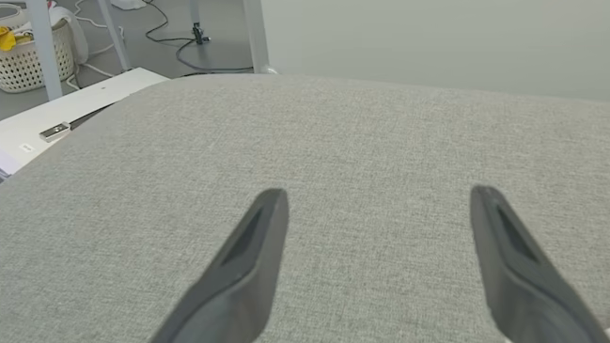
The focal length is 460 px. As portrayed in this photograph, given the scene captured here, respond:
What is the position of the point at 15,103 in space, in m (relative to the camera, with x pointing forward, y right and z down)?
(1.170, -0.686, -0.162)

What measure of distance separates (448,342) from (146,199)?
188mm

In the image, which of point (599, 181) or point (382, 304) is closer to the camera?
point (382, 304)

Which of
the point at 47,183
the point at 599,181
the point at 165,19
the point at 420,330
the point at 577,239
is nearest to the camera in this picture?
the point at 420,330

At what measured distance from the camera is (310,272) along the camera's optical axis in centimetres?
21.8

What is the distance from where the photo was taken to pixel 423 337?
0.606ft

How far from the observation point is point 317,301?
0.205 m

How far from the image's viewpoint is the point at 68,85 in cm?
120.1

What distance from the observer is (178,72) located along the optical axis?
122.8 centimetres

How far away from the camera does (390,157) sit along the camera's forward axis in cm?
28.8

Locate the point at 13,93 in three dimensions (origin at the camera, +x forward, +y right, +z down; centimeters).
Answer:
(120.7, -71.3, -19.3)

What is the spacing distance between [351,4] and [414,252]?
44.9 centimetres

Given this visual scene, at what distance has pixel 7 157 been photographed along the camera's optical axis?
67.1cm

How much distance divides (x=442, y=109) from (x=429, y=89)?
5.2cm

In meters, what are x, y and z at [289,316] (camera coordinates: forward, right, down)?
(0.201, -0.006, 0.063)

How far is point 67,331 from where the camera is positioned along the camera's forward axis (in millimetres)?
210

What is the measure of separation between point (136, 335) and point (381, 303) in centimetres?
10.5

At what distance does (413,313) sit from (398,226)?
53 millimetres

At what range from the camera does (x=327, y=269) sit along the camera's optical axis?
0.219m

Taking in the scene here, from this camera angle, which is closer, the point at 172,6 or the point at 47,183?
the point at 47,183

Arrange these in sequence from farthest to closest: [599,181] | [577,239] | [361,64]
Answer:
[361,64] > [599,181] > [577,239]

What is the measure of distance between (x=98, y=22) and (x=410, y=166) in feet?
5.088

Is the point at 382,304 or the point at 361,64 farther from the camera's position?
the point at 361,64
